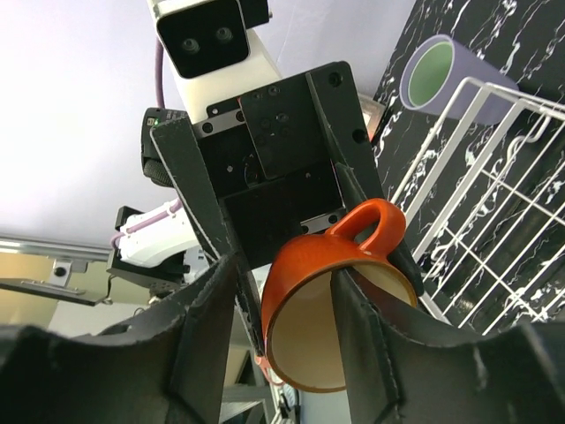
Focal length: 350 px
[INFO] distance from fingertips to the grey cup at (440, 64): 39.8 cm
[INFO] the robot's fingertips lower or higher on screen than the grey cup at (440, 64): lower
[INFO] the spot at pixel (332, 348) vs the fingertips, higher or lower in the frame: lower
